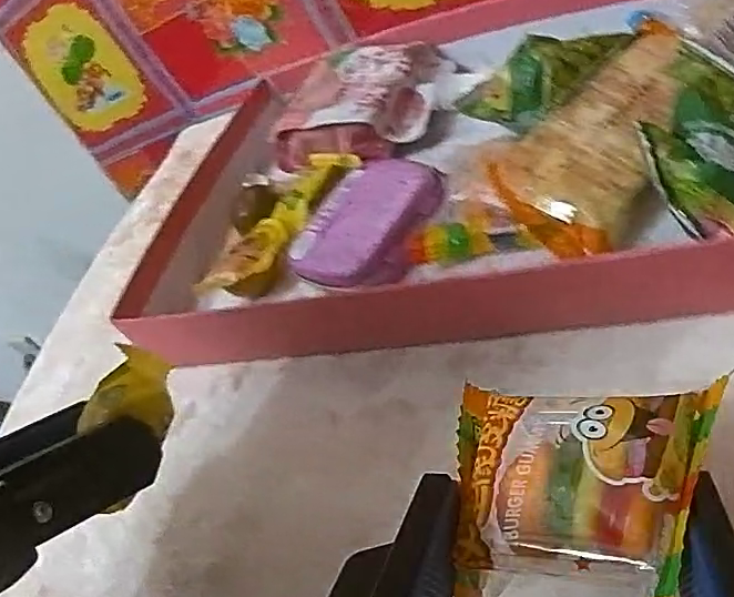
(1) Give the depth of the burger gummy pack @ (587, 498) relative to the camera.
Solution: 4.2in
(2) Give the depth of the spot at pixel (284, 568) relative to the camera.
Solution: 7.5in
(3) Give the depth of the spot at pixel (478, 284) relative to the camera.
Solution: 7.2in
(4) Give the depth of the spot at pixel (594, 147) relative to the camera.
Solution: 7.9in
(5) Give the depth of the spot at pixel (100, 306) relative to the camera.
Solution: 14.2in
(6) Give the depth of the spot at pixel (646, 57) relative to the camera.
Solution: 8.3in
